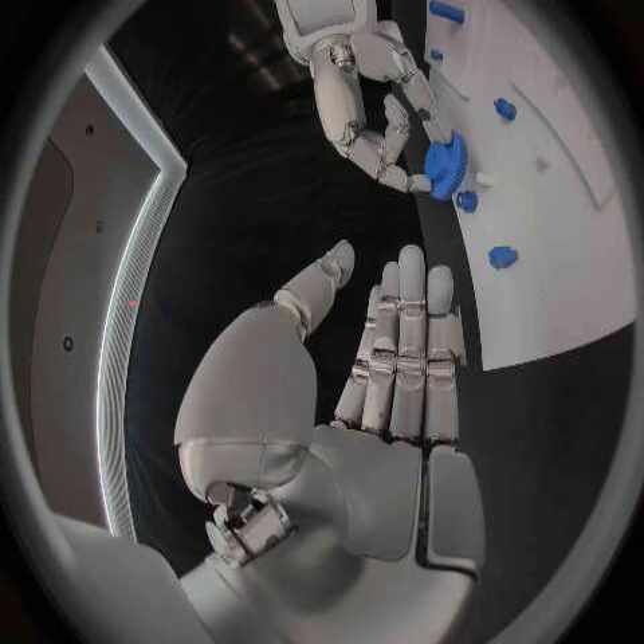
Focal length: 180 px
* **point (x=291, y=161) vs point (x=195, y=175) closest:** Point (x=291, y=161).
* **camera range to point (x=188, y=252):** 90.0 centimetres.
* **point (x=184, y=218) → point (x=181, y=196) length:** 33.1 centimetres.
